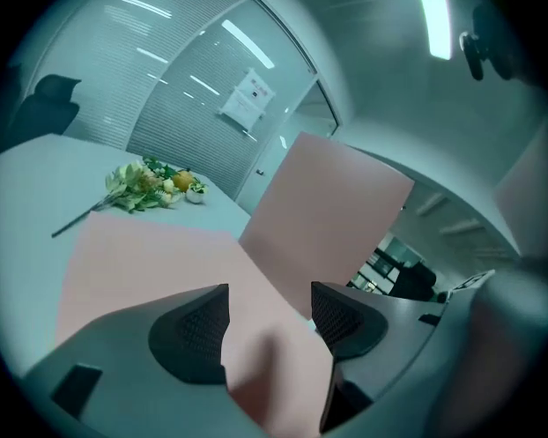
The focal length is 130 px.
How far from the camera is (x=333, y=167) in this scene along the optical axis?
219 mm

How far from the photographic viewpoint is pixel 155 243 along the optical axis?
0.138 m

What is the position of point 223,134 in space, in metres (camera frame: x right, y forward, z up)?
(-0.429, 0.983, 0.724)

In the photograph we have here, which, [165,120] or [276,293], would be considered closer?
[276,293]

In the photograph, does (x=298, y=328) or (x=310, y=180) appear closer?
(x=298, y=328)

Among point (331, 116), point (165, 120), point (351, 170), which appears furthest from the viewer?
point (331, 116)

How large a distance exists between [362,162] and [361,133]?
92.57 inches

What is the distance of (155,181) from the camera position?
263 mm

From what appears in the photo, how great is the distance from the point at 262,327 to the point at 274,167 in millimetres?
2326

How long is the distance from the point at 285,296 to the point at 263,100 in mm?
1442

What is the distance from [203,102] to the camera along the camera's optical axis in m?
0.742

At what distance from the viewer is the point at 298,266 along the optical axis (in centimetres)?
24.3

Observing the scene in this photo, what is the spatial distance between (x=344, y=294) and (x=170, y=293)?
149 mm

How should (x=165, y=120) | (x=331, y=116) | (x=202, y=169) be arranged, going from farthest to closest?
1. (x=331, y=116)
2. (x=202, y=169)
3. (x=165, y=120)

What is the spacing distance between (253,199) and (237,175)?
1117 millimetres

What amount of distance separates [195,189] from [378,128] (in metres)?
2.608

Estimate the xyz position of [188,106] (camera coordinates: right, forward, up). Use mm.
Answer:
(-617, 695, 829)

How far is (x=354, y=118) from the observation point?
1805mm

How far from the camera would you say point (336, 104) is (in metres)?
1.453

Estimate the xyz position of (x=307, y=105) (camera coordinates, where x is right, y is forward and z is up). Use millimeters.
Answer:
(449, 1442, 1524)

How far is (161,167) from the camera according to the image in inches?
12.49

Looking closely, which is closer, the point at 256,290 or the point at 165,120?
the point at 256,290

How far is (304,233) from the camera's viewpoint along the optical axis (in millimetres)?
240
